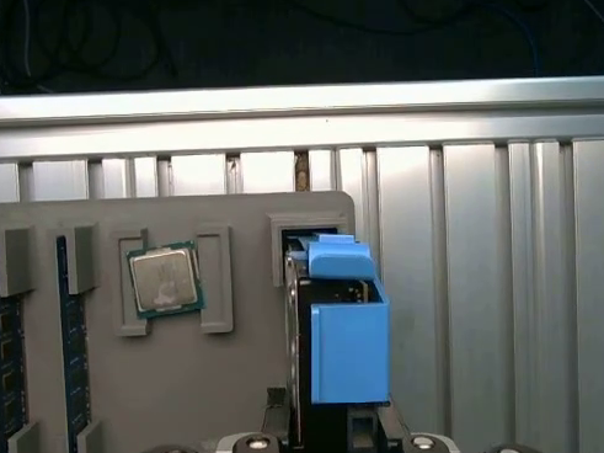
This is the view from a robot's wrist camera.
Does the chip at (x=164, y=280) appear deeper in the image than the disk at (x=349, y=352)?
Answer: yes
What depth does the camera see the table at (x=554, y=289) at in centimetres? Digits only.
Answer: 29.3
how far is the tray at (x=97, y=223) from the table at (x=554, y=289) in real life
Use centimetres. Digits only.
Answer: 27.1
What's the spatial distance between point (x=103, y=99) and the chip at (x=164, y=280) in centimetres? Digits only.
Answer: 11.0
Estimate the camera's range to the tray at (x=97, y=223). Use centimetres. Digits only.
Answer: 27.2
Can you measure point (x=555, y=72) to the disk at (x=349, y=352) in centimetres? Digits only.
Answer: 121.8
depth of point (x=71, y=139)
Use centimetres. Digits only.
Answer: 28.1
